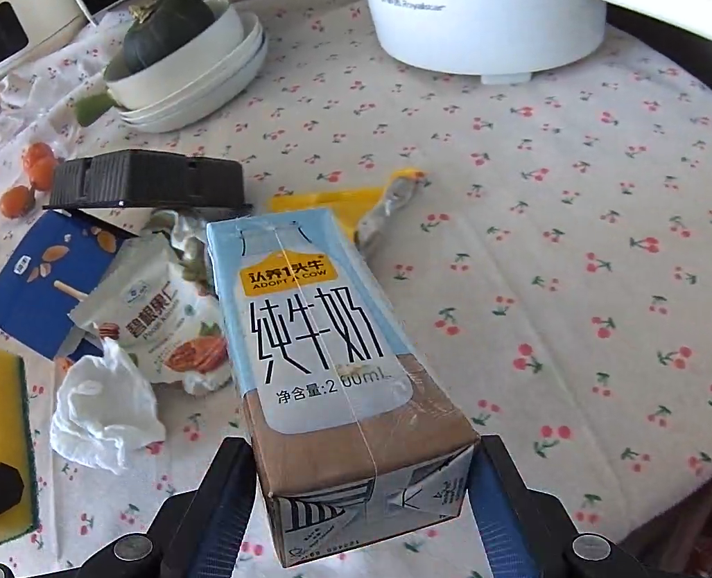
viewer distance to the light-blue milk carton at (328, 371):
11.2 centimeters
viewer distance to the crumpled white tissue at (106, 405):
25.7 centimeters
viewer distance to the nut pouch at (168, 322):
28.5 centimeters
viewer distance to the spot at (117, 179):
25.8 centimeters
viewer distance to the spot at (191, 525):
7.8 centimeters
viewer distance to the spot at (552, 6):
31.8 centimeters
